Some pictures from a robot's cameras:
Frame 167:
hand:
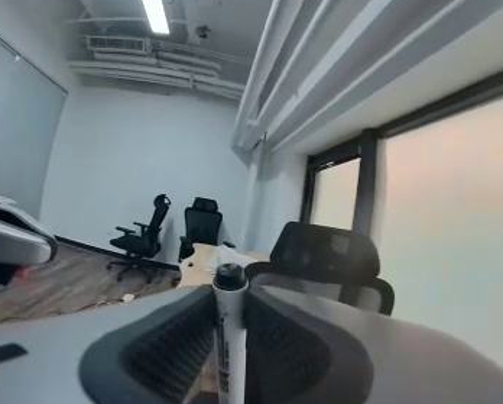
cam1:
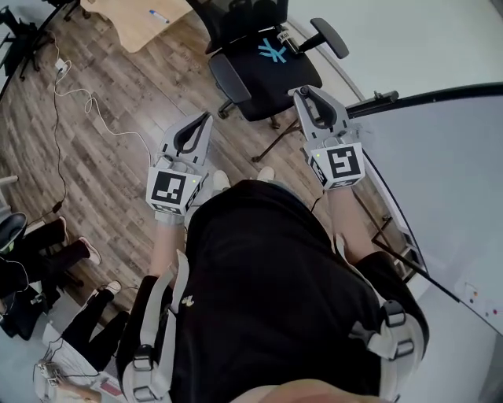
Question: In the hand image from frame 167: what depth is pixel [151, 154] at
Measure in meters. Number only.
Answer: 2.82

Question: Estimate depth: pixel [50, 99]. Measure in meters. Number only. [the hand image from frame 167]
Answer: 2.12

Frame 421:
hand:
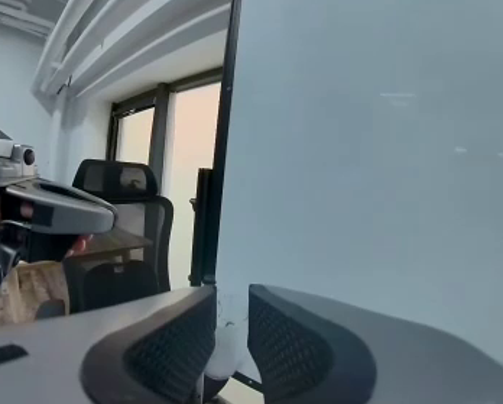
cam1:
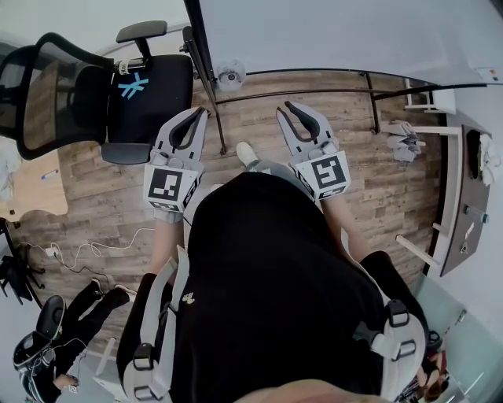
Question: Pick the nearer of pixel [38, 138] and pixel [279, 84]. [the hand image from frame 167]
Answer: pixel [279, 84]

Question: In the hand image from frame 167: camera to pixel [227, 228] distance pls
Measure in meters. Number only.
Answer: 2.97

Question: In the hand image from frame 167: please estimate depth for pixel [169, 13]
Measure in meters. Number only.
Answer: 1.87

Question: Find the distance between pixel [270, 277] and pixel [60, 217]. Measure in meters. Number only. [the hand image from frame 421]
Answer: 0.23

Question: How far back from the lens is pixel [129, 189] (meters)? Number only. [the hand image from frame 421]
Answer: 0.85

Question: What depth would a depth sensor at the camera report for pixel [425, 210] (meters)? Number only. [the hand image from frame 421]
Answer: 0.18

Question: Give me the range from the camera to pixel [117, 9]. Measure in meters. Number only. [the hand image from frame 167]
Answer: 1.77

